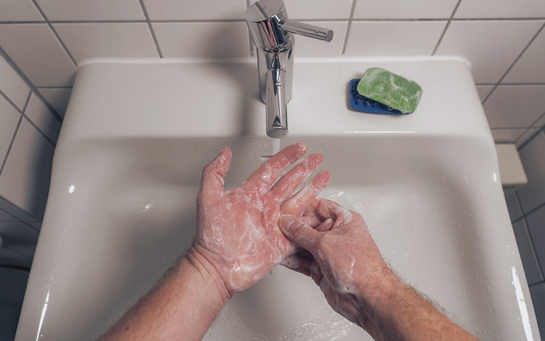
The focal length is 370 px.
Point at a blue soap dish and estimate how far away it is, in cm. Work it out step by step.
Pixel: (368, 102)
Opposite edges: (348, 91), (410, 113)
Apparent size = √((410 − 348)² + (113 − 91)²) = 66 px
Physical size ≈ 9.1 cm
Distance from the camera = focal length × physical size / apparent size = 370 × 9.1 / 66 = 51.0 cm
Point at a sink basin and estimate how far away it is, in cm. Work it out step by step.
Pixel: (363, 157)
Opposite edges: (50, 191), (504, 203)
Apparent size = √((504 − 50)² + (203 − 191)²) = 454 px
Physical size ≈ 63.6 cm
Distance from the camera = focal length × physical size / apparent size = 370 × 63.6 / 454 = 51.8 cm
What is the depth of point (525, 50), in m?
0.53
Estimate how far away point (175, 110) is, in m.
0.51
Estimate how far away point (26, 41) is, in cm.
51.1
